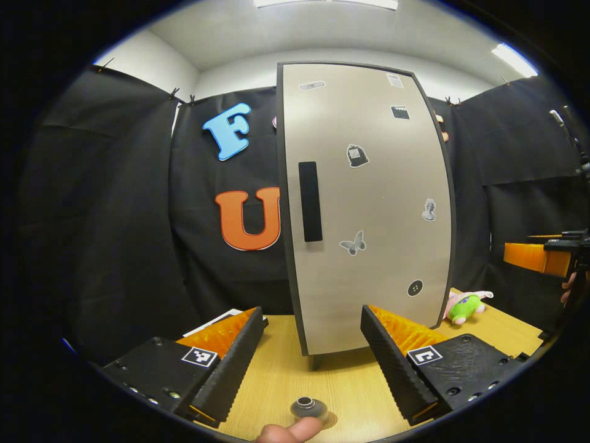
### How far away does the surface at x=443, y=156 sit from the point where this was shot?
That's 32.8 centimeters.

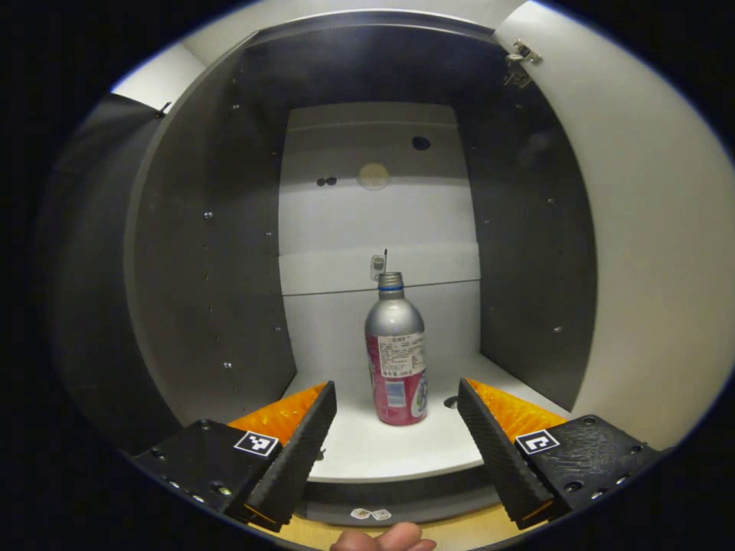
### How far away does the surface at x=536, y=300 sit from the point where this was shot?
That's 24.0 centimeters.

